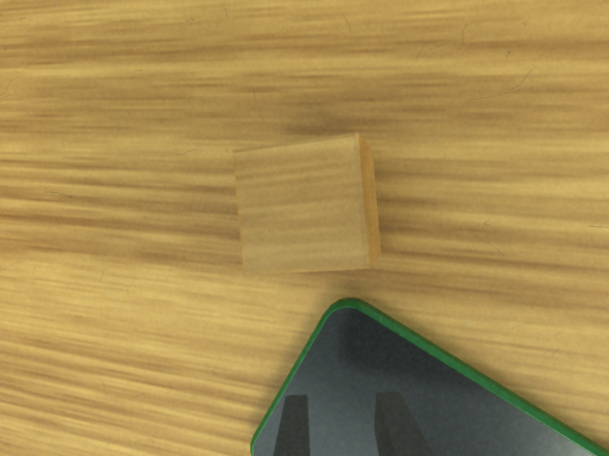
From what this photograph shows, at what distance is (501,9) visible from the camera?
13.2 centimetres

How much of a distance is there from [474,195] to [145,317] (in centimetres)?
13.4

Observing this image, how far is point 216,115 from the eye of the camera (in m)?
0.159

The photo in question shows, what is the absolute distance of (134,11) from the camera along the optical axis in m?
0.167

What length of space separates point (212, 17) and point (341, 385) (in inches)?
5.55

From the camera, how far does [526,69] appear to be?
0.131 meters

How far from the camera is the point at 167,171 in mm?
166

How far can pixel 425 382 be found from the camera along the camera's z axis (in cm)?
13.6

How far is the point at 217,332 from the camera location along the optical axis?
0.164 meters

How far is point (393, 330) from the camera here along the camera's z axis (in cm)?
13.8

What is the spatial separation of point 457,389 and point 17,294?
0.614 ft

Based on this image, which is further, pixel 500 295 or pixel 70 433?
pixel 70 433

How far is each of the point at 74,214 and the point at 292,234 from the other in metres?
0.114

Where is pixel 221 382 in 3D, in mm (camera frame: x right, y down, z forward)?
(-32, 60, 165)

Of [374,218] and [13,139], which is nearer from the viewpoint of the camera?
[374,218]

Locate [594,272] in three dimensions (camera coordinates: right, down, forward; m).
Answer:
(0.088, 0.013, 0.129)

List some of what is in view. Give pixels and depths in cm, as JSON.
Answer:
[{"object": "cube", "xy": [307, 205], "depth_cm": 11.4}]
